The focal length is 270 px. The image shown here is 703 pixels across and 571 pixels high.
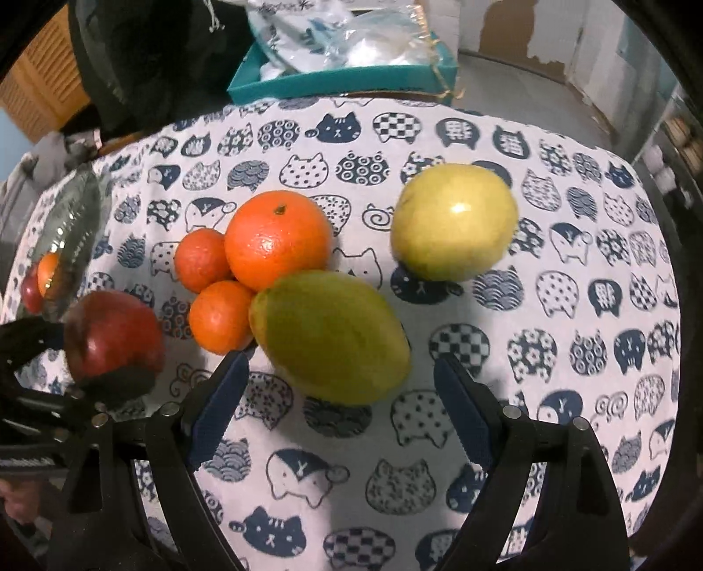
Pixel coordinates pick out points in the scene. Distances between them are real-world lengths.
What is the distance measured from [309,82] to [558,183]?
1.110 ft

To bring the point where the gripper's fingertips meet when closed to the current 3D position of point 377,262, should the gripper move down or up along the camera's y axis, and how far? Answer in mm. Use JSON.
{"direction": "up", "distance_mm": 51}

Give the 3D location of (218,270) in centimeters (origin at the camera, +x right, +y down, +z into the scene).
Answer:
(-7.6, -0.9, 15.8)

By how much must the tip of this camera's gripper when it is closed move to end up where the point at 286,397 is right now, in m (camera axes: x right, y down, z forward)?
(-0.034, 0.033, 0.025)

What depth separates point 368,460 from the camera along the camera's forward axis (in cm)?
13.2

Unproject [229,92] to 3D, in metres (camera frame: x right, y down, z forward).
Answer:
(-0.170, -0.295, 0.315)

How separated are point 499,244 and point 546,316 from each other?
7.6 centimetres

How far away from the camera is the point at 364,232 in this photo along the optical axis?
0.187m

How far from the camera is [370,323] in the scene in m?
0.110

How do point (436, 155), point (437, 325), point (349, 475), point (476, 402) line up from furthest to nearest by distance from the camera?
point (436, 155) > point (437, 325) > point (349, 475) > point (476, 402)

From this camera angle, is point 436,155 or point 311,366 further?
point 436,155

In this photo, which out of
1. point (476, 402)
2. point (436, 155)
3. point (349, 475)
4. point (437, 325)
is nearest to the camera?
point (476, 402)

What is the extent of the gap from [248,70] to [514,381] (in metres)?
0.571

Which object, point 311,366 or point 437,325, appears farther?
point 437,325

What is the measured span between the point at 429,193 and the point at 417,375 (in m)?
0.105

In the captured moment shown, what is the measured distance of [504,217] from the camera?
12.2 cm

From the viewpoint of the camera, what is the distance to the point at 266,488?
0.126 meters

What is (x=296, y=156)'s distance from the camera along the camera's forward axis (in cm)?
21.4

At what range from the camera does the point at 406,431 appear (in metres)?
0.139

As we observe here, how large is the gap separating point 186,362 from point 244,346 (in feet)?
0.202

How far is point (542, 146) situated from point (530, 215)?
0.266ft

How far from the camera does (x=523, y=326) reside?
0.150 meters

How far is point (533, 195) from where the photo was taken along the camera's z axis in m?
0.173

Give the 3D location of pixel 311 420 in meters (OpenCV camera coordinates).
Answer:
(-0.017, 0.081, 0.146)

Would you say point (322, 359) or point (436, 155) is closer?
point (322, 359)

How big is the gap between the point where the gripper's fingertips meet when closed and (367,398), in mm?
23

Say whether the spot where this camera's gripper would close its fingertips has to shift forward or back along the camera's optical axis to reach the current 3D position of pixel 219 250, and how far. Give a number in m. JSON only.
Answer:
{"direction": "forward", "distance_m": 0.028}
